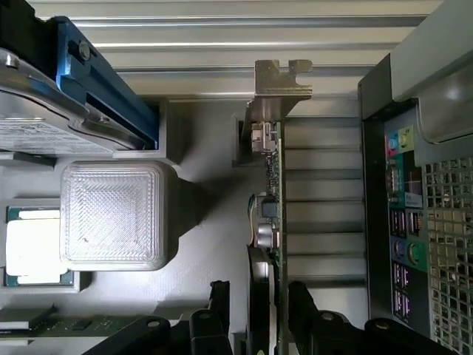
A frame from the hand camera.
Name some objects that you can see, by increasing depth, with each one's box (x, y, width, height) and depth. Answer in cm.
clear plastic container: [60, 160, 120, 111], 7.2 cm
blue metal hard drive bracket: [52, 17, 107, 132], 9.5 cm
green circuit board: [0, 316, 140, 24], 19.3 cm
computer processor: [0, 199, 89, 95], 19.5 cm

